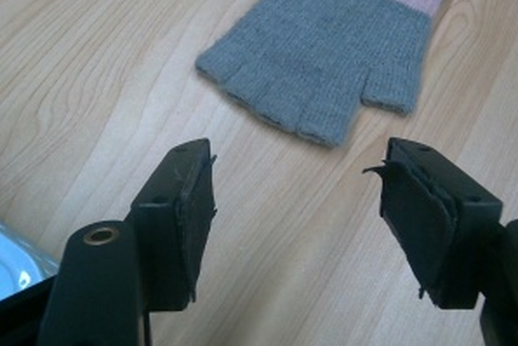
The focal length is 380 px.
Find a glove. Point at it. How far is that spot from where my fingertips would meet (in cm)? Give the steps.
Where the fingertips would meet: pixel (289, 159), depth ≈ 10.8 cm
Glove: pixel (322, 49), depth ≈ 21.8 cm
Ahead = object depth - fingertip depth = 21.8 - 10.8 = 11.0 cm
Right of the fingertips ≈ 2.4 cm
Down from the fingertips ≈ -6.9 cm
Total distance = sqrt(ahead^2 + right^2 + down^2) = sqrt(11.0^2 + 2.4^2 + (-6.9)^2) = 13.2 cm
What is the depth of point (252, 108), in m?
0.199
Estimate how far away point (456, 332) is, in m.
0.168
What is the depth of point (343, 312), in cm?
16.9
